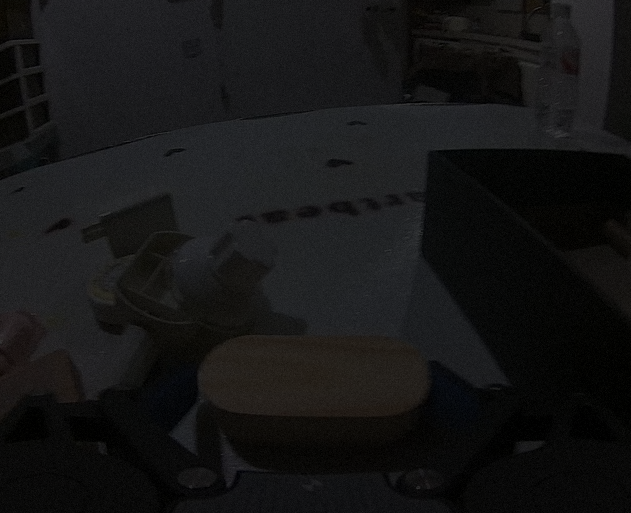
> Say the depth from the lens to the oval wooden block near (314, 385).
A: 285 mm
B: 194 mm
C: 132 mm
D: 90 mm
C: 132 mm
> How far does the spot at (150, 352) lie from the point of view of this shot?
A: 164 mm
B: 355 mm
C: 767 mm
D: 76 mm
A: 164 mm
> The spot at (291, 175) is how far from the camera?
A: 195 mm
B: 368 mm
B: 368 mm
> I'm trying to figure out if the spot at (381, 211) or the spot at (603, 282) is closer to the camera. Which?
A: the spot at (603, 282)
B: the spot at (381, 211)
A: the spot at (603, 282)
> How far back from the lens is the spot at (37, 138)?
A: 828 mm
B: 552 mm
A: 828 mm
